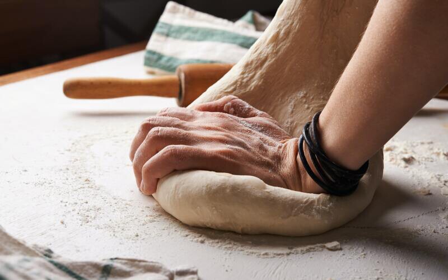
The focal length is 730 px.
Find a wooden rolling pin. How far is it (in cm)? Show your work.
Pixel: (150, 87)
Opposite edges: (65, 92), (233, 65)
Span in pixels = sqrt((233 - 65)^2 + (92 - 65)^2) = 170 px
Physical span ≈ 19.9 cm
Distance from the camera = focal length * physical span / span in pixels = 730 * 19.9 / 170 = 85.5 cm
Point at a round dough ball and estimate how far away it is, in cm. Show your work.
Pixel: (260, 203)
Opposite edges: (154, 197), (368, 204)
Span in pixels = sqrt((368 - 154)^2 + (204 - 197)^2) = 214 px
Physical span ≈ 15.9 cm
Distance from the camera = focal length * physical span / span in pixels = 730 * 15.9 / 214 = 54.2 cm
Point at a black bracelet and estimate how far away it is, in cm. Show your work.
Pixel: (325, 166)
Opposite edges: (302, 131), (350, 192)
Span in pixels = sqrt((350 - 302)^2 + (192 - 131)^2) = 78 px
Physical span ≈ 5.9 cm
Distance from the camera = focal length * physical span / span in pixels = 730 * 5.9 / 78 = 55.2 cm
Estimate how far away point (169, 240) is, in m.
0.55
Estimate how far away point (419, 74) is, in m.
0.48
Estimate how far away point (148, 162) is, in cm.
56.7
